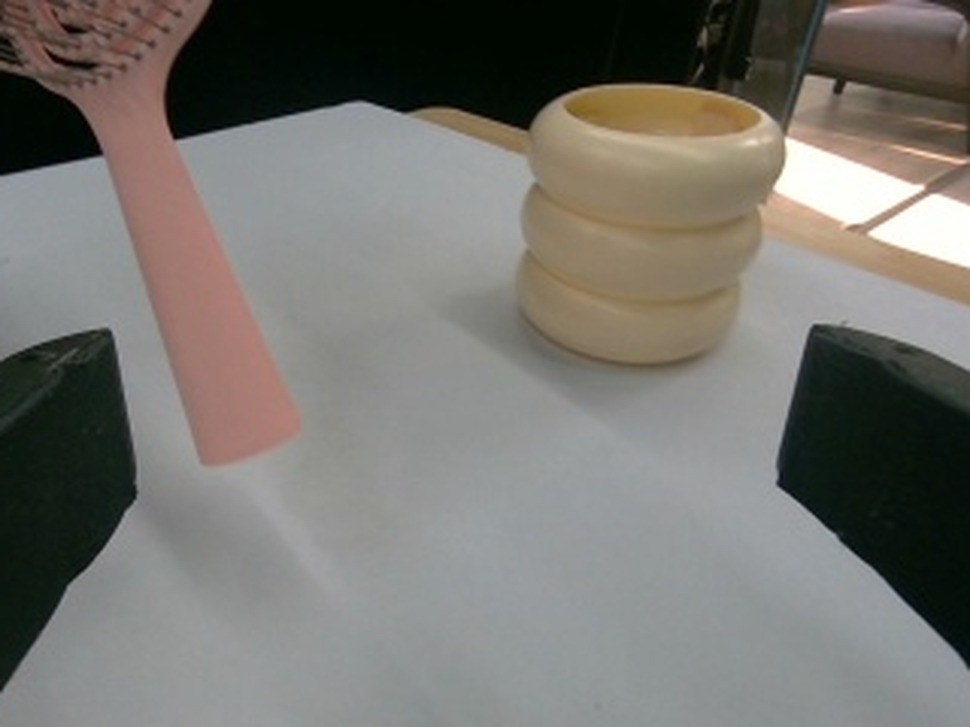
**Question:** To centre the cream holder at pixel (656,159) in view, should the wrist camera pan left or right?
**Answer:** right

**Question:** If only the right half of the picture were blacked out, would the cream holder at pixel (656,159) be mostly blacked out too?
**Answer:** yes

